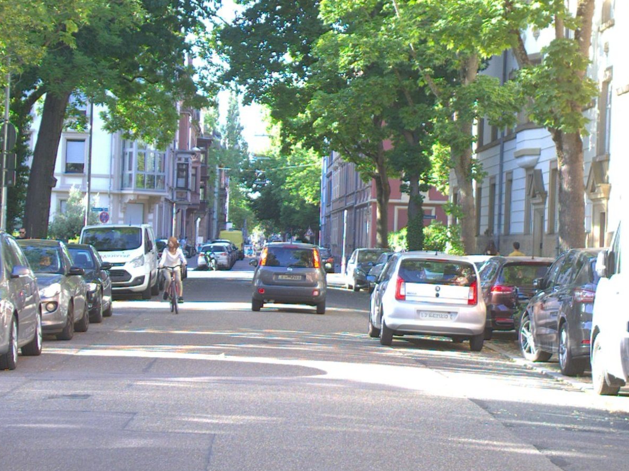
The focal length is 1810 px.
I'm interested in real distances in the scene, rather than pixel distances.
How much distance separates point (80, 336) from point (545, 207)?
28732 mm

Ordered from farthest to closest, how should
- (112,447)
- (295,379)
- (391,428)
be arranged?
(295,379)
(391,428)
(112,447)

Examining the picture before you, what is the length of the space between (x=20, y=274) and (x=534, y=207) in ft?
117

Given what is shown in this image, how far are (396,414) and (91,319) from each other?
42.2ft

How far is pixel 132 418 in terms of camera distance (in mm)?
14780

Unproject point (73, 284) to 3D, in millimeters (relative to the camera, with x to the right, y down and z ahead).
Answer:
(-3489, 704, 26107)

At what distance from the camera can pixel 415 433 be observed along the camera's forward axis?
47.6 ft

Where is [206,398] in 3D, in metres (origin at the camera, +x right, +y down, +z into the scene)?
(-1.00, 1.49, 16.61)

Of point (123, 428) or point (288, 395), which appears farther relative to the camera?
point (288, 395)

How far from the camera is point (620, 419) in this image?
17443 millimetres

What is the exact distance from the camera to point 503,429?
15587mm

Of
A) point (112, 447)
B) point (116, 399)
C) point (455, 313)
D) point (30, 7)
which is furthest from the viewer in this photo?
point (455, 313)

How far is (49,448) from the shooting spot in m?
12.5

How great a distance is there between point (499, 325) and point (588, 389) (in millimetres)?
9791

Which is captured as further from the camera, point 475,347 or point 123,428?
point 475,347

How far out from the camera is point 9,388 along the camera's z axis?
17.2 meters

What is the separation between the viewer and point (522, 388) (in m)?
20.5

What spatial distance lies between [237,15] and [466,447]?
49.4 meters

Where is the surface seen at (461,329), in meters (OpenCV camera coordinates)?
(2.27, 1.44, 27.92)

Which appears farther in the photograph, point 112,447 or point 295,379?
point 295,379

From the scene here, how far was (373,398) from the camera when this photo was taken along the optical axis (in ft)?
57.5

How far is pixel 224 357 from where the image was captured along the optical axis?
22692 millimetres

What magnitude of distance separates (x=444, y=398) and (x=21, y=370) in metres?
4.73
